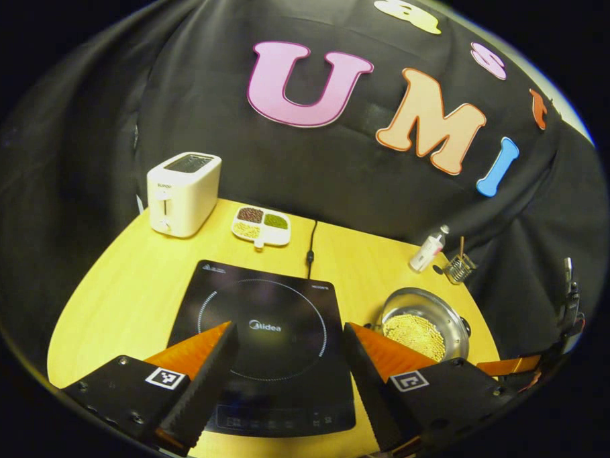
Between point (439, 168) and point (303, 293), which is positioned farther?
point (439, 168)

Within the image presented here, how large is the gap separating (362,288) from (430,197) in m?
0.427

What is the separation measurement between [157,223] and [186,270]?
0.499ft

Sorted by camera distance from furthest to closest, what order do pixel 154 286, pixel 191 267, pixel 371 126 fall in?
pixel 371 126
pixel 191 267
pixel 154 286

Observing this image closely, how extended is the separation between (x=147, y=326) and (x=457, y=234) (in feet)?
3.321

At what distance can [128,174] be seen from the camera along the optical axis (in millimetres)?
558

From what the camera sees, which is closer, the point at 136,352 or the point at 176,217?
the point at 136,352

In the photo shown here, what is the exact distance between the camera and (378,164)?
1.904 ft

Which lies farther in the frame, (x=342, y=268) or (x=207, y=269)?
(x=342, y=268)

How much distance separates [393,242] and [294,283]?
0.495 meters

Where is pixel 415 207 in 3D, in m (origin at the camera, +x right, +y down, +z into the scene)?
(0.379, -0.086, 0.663)

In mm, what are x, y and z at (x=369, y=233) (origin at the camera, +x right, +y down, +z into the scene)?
(230, 17, 739)

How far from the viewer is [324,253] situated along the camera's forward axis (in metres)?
0.574

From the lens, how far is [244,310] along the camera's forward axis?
0.300m

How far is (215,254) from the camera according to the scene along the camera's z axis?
0.445 metres

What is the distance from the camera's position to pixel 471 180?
57.4 cm

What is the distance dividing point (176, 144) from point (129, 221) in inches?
16.44

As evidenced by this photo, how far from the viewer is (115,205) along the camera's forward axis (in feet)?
1.798

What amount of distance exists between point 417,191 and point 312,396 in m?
0.678

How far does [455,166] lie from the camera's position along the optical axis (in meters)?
0.546

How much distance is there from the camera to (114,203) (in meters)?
0.542

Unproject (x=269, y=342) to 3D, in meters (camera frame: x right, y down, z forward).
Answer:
(-0.049, 0.184, 0.265)

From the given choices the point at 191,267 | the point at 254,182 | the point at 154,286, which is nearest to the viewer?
the point at 154,286
